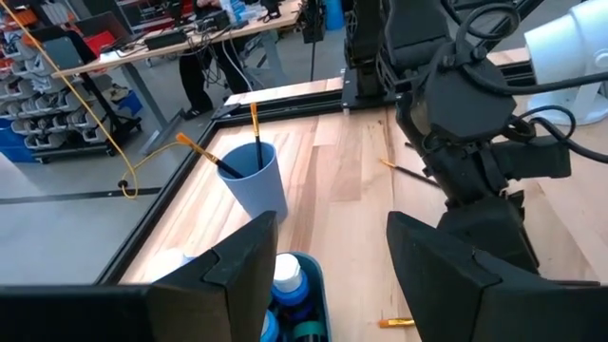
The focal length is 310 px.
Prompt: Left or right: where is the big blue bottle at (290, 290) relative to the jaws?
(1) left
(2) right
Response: (1) left

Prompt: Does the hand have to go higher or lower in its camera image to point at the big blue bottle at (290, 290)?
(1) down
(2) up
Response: (1) down

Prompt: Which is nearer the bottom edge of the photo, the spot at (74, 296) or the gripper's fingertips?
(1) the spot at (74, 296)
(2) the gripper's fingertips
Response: (1) the spot at (74, 296)

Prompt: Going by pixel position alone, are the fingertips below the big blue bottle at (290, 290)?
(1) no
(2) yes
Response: (1) no

